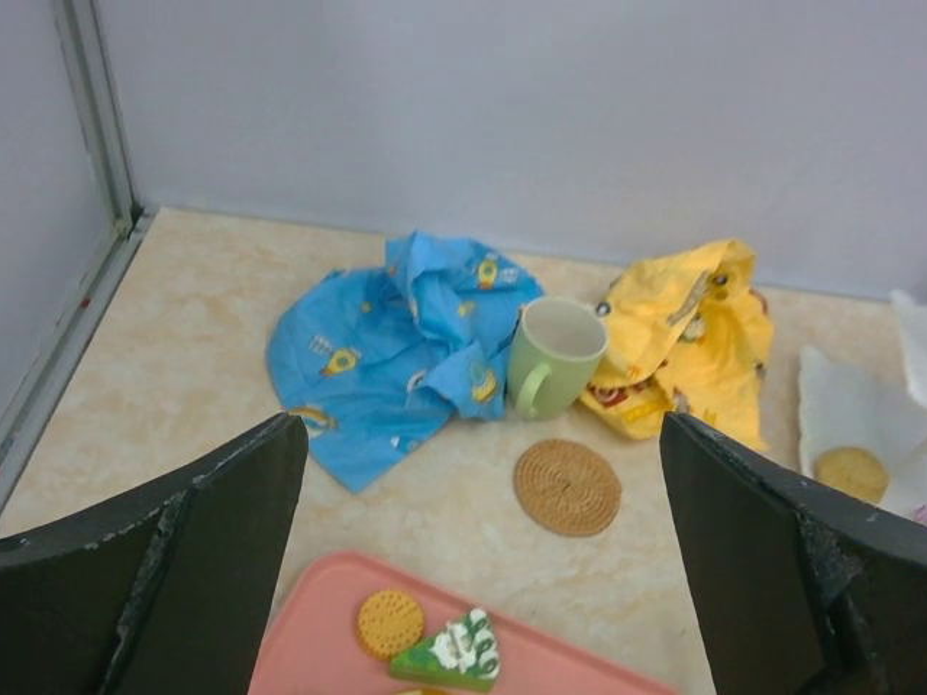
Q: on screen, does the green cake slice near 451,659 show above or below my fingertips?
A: Below
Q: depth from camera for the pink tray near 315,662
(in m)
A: 0.420 meters
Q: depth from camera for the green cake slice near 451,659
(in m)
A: 0.407 meters
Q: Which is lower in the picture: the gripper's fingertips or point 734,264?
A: The gripper's fingertips
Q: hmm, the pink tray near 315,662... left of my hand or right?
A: Left
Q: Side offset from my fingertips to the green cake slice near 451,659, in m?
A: 0.019 meters left
